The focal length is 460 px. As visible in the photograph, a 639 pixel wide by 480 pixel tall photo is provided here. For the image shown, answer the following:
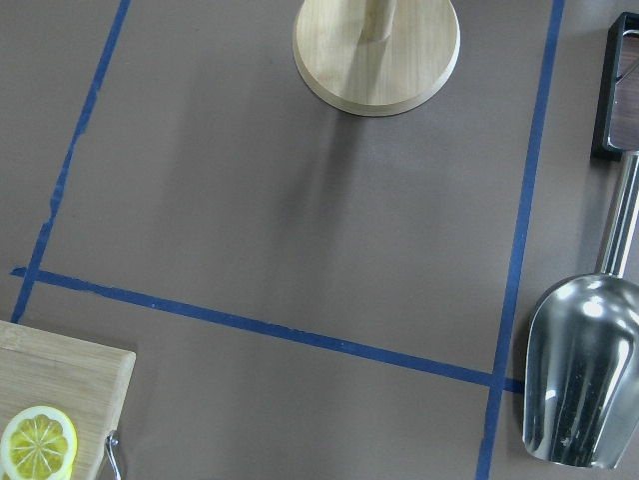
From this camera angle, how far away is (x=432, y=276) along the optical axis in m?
0.383

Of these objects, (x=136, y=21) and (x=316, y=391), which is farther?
(x=136, y=21)

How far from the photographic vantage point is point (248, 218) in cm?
39.9

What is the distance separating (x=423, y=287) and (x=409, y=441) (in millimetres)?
121

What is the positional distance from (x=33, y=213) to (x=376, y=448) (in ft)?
1.164

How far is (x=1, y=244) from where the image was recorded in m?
0.404

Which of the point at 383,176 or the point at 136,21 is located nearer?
the point at 383,176

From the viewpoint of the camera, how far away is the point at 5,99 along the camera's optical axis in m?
0.430

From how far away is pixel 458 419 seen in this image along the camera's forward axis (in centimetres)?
36.2

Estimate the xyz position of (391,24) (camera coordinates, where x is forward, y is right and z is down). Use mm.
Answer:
(402, 62, -186)

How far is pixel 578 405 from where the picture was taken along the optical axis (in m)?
0.339

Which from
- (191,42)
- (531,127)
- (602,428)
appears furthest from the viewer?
(191,42)

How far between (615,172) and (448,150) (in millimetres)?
142

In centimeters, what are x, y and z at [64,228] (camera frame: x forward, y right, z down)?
(40.4, -22.5, -0.9)

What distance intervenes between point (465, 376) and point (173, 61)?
37.8 cm

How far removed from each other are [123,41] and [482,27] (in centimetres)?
33.6

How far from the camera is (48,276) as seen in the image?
397 mm

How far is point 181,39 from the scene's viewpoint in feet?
1.424

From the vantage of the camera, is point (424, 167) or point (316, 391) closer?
point (316, 391)

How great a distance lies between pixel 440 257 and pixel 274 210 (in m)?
0.147

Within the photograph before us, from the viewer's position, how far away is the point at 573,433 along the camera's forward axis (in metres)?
0.339

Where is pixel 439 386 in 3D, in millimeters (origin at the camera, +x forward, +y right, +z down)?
(367, 95, 118)

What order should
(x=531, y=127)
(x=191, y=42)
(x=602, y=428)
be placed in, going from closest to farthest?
(x=602, y=428) < (x=531, y=127) < (x=191, y=42)
